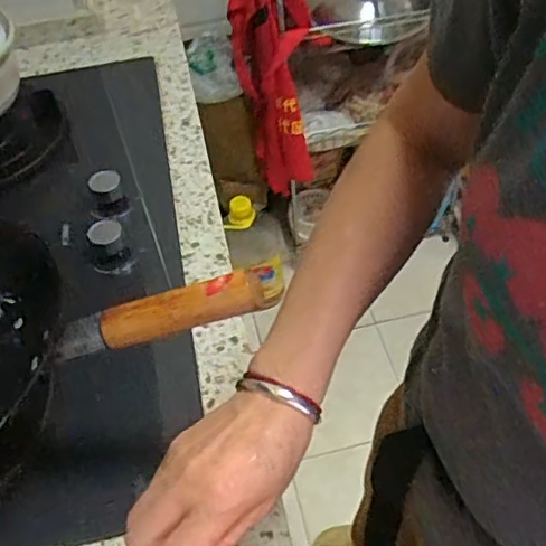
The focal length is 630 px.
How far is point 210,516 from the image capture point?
349mm

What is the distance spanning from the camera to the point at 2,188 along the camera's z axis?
2.683 feet

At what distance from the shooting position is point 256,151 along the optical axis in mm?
1403

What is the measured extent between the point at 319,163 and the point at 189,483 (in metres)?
1.407

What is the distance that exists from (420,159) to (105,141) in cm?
59.1

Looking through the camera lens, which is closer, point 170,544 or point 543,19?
point 543,19

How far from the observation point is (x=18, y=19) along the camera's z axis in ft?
3.410

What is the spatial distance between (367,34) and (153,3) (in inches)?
16.90

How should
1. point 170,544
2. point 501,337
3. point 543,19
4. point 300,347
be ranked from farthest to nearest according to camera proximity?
point 300,347 → point 170,544 → point 501,337 → point 543,19

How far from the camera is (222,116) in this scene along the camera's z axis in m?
1.302

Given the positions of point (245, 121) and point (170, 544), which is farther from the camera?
point (245, 121)

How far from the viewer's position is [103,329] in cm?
47.1

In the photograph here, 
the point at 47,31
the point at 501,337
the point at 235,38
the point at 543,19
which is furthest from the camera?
the point at 235,38

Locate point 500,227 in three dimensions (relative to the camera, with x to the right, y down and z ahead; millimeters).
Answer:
(106, -21, 290)

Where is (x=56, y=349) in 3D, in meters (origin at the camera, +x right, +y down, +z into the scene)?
(-0.164, 0.058, 0.481)

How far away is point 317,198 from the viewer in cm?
172.8

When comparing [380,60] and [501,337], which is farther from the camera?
[380,60]

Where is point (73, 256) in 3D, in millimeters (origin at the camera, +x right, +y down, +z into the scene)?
(-228, -19, 721)

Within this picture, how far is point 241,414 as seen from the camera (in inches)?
15.40

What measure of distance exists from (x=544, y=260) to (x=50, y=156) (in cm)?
74.0

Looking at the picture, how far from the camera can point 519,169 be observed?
281 mm

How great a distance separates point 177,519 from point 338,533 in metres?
1.004

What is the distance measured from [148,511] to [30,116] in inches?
25.87
